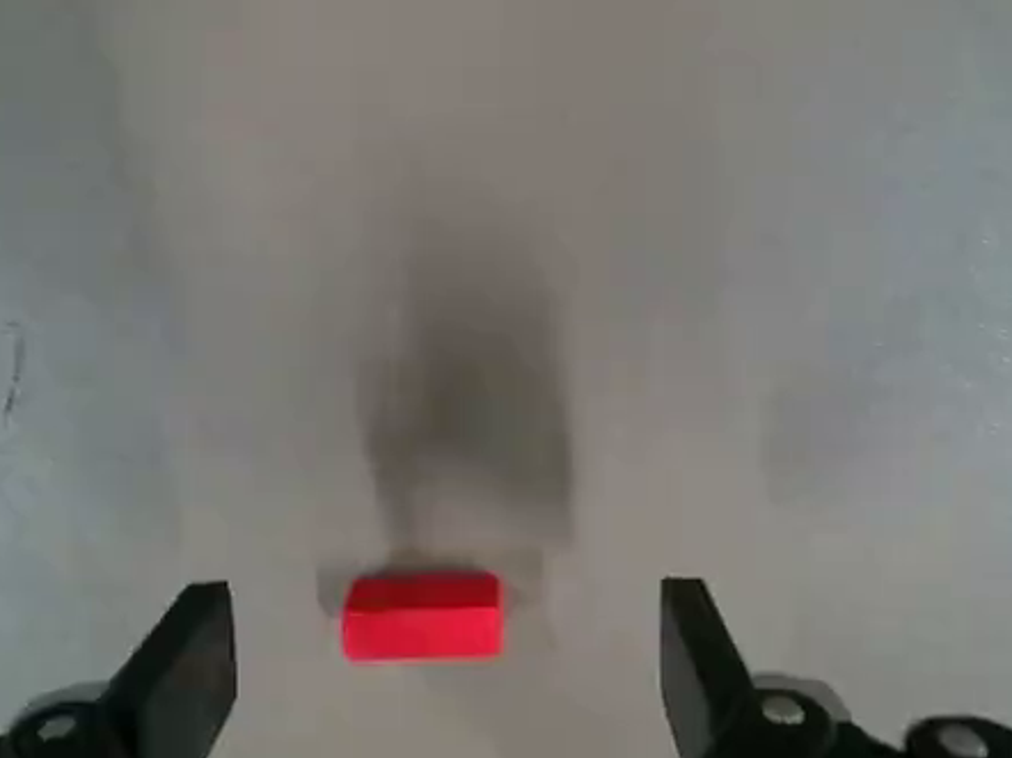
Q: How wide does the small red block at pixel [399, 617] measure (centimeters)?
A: Approx. 1.7 cm.
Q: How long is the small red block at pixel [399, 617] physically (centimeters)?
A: Approx. 3.2 cm.
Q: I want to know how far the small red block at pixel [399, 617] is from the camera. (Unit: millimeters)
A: Approx. 174 mm.
